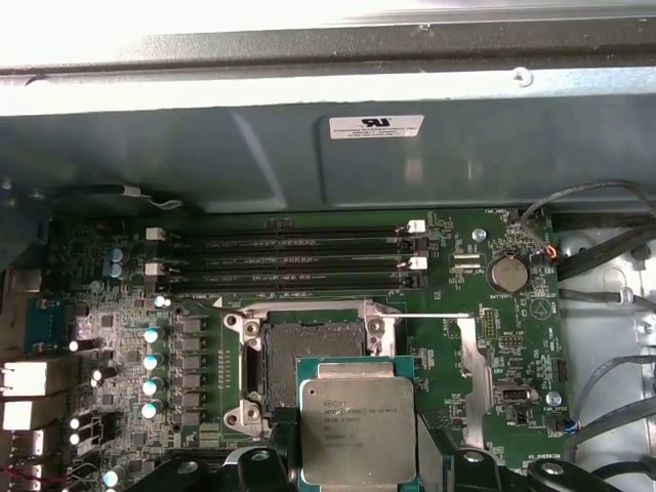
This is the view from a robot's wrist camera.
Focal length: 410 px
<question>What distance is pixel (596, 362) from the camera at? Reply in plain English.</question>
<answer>0.240m or so.</answer>
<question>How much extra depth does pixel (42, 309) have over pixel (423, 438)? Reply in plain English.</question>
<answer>by 0.100m</answer>
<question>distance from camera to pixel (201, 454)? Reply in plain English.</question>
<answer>Its depth is about 0.226m.</answer>
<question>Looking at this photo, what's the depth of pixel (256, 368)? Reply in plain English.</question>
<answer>Looks like 0.231m.</answer>
